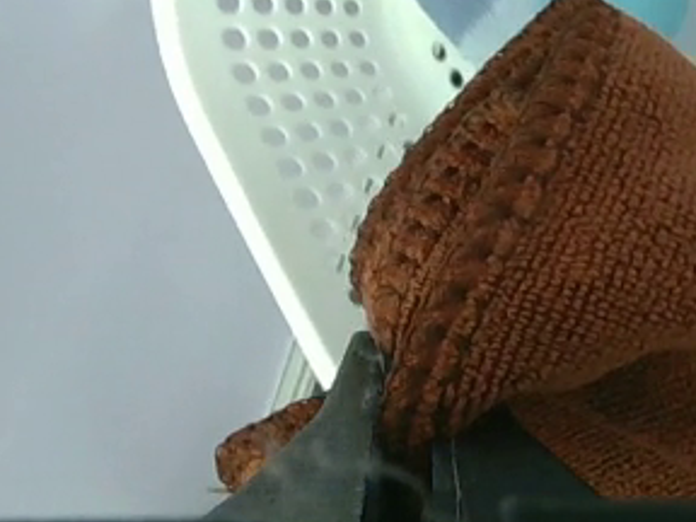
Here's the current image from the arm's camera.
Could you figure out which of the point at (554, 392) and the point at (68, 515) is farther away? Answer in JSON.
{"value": "point at (68, 515)"}
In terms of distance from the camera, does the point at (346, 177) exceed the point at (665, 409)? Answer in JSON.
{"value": true}
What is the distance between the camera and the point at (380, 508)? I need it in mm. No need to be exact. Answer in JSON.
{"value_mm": 84}
